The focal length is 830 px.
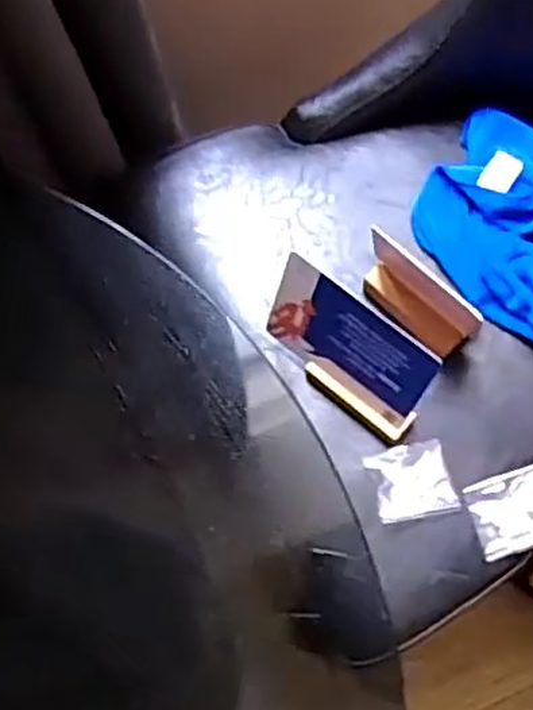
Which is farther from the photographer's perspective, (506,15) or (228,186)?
(228,186)

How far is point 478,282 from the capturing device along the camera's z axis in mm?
739

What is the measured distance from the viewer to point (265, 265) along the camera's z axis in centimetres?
78.2

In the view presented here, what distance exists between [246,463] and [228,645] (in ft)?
1.580

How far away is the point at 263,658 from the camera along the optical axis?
121.5 centimetres

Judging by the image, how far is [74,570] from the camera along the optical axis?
1206mm

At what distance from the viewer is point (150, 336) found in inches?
44.95

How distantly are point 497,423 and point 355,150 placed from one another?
11.78 inches

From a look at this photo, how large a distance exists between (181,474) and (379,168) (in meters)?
0.603

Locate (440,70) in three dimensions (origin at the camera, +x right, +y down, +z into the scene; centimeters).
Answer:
(16.8, -27.2, 77.6)

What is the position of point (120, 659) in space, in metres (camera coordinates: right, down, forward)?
(-0.199, 0.423, 1.183)

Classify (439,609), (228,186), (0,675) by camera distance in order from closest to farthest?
1. (439,609)
2. (228,186)
3. (0,675)

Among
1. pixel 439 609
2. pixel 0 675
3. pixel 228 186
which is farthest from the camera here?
pixel 0 675

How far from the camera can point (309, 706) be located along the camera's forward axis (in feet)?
3.915

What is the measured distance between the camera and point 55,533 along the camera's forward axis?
3.938 ft

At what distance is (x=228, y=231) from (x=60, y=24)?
0.222 meters

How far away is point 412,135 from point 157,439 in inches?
23.60

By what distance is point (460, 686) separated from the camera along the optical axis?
42.19 inches

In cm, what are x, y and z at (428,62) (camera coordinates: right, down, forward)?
(15.4, -27.7, 76.9)

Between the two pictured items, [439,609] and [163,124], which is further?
[163,124]

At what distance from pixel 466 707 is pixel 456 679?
3.7 cm

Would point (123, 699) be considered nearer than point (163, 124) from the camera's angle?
No

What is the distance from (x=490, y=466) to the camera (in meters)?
0.709
